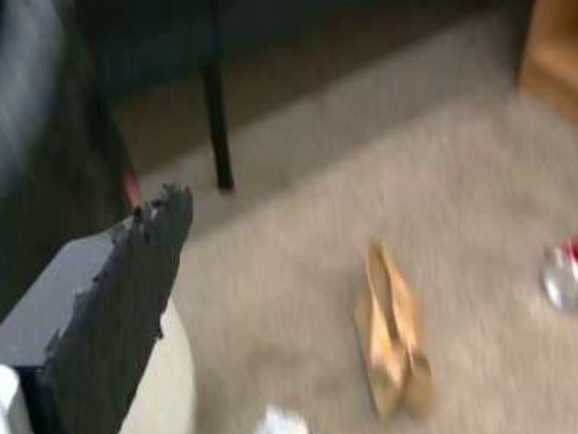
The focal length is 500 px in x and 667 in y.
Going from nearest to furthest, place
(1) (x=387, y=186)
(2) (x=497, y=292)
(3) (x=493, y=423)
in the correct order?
(3) (x=493, y=423) < (2) (x=497, y=292) < (1) (x=387, y=186)

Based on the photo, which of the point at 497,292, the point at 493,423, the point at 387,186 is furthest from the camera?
the point at 387,186

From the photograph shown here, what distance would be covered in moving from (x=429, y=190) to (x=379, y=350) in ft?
1.013

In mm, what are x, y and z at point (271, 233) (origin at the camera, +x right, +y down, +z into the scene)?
(-23, 18, 754)

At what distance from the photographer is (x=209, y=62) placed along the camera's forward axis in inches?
27.04

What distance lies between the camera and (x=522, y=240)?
71.6 cm

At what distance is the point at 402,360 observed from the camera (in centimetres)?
53.6

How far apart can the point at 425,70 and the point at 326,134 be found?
279 millimetres

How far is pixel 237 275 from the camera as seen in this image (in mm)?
706

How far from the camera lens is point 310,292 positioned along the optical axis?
2.232ft

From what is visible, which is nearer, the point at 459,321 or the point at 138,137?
the point at 459,321

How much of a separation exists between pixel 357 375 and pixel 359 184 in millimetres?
285

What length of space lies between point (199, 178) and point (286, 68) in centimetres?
30.9

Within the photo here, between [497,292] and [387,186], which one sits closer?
[497,292]

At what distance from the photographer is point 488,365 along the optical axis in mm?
593

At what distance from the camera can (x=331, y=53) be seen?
1071 millimetres

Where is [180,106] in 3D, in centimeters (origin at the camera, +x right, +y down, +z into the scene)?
(-20.1, -15.7, 96.5)

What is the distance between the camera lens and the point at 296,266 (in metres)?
0.710

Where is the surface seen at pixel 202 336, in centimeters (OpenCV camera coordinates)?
(-10.7, 11.4, 64.8)

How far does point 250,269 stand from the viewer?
71.3cm

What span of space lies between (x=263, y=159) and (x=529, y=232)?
0.445 metres

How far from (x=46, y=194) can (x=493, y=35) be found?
1111 millimetres

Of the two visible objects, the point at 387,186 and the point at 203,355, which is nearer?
the point at 203,355
